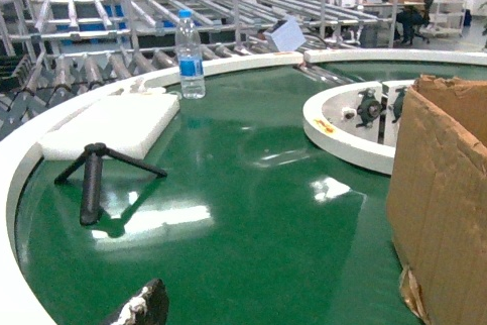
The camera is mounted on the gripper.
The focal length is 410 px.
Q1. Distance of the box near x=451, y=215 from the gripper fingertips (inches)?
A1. About 9.2 inches.

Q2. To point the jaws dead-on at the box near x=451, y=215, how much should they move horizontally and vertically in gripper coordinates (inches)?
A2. 4.2 inches to the right, 3.8 inches down.

